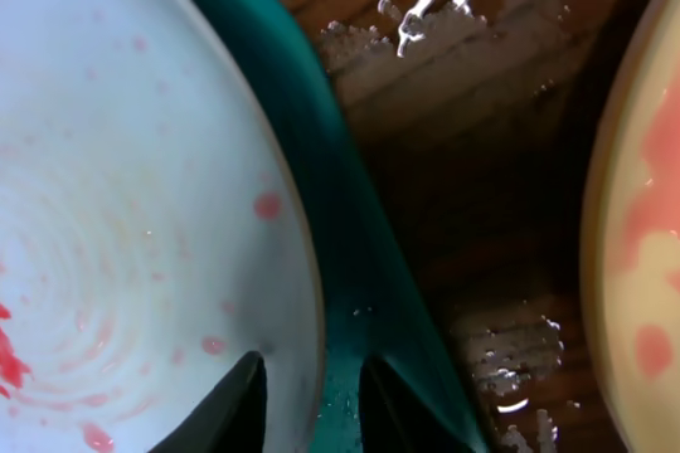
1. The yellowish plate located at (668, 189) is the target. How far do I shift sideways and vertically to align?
right by 6.7 centimetres; up by 4.6 centimetres
